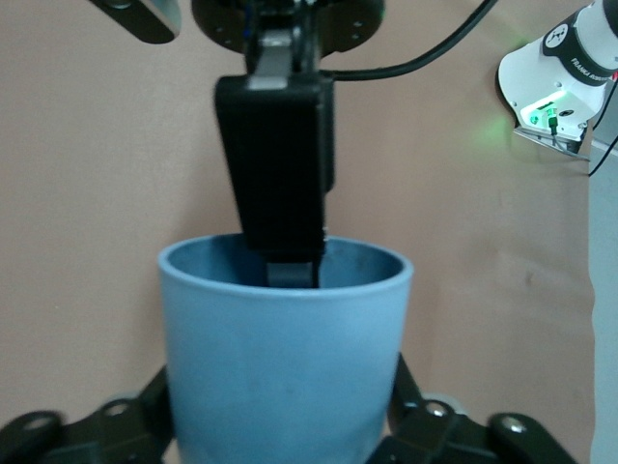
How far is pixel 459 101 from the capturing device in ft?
2.18

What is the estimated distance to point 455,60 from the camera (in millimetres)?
682

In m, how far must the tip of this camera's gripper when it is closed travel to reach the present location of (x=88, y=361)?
0.34

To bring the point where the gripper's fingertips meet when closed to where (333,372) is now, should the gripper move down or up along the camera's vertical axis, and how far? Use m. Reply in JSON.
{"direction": "up", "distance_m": 0.027}

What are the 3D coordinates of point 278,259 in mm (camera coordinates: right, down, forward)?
(-13, 9, 141)

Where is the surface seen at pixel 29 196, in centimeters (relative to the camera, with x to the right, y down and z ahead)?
(-31.5, -4.4, 41.4)

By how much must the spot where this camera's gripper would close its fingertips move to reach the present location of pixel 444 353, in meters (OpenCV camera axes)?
(0.209, 0.113, 0.395)

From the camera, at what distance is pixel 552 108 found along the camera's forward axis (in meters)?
0.67

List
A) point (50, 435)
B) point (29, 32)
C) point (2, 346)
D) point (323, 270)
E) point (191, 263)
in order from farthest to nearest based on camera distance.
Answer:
point (29, 32)
point (2, 346)
point (323, 270)
point (191, 263)
point (50, 435)

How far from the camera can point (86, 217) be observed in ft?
1.41

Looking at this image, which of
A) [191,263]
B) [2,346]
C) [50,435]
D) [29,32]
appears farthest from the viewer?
[29,32]

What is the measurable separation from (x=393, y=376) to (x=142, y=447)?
0.241ft

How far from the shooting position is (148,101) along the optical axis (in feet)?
1.57

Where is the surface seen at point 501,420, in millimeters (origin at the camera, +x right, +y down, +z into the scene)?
(53, 51, 103)

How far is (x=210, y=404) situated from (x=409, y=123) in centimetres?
59.8

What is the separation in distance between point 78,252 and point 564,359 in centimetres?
75.8

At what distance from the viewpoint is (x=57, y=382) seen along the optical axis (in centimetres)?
39.1

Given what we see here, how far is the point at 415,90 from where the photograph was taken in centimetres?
63.6

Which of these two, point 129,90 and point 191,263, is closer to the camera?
point 191,263

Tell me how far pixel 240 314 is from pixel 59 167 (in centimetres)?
44.8

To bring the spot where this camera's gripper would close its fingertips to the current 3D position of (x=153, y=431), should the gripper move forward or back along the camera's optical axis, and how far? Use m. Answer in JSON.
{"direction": "back", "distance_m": 0.049}

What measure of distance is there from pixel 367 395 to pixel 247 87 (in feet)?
0.30

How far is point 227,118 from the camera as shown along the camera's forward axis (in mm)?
103

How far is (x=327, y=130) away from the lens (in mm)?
111

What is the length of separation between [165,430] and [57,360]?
0.36m

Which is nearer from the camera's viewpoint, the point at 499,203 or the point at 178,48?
the point at 178,48

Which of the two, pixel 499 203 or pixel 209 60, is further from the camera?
pixel 499 203
